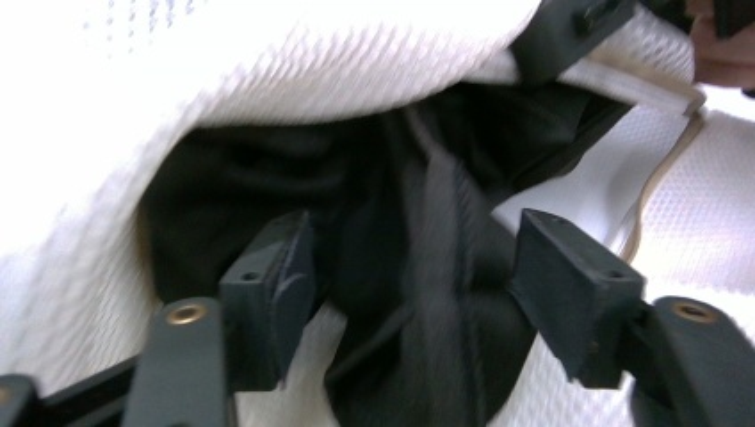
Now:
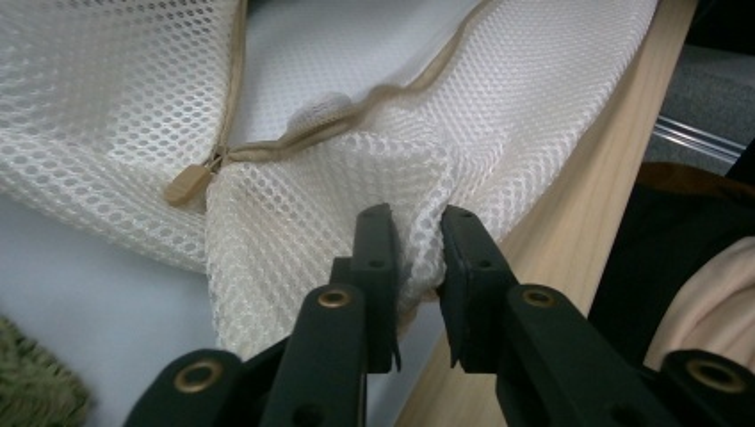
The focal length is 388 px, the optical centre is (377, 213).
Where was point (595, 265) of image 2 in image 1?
out of view
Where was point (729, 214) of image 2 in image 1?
out of view
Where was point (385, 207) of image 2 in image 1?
moved
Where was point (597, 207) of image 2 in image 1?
out of view
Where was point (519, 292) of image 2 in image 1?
on the gripper
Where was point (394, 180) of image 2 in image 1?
out of view
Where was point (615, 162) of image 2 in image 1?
out of view
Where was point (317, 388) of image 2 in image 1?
on the gripper
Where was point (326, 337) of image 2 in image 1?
on the gripper
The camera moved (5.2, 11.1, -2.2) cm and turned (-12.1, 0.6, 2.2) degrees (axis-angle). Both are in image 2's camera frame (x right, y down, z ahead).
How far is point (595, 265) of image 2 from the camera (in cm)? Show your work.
Same point in image 1: out of view, so can't triangulate
Depth by eye ~ 15.0 cm
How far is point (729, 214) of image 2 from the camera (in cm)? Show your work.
Same point in image 1: out of view, so can't triangulate
Depth by eye ~ 25.1 cm
